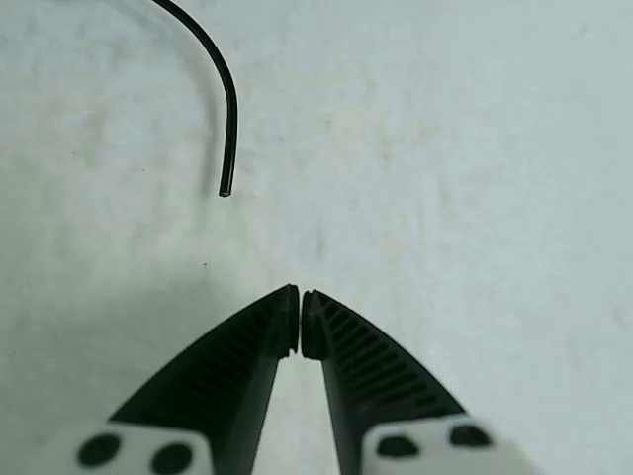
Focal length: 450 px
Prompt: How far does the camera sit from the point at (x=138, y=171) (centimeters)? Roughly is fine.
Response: Roughly 19 cm

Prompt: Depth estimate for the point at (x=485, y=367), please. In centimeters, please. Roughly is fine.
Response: Roughly 19 cm

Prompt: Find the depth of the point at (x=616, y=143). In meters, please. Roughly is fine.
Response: Roughly 0.24 m

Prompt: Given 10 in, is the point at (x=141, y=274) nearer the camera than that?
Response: Yes

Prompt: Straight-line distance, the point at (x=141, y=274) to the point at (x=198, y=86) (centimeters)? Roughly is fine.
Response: Roughly 9 cm

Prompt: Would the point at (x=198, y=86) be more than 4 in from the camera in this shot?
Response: Yes

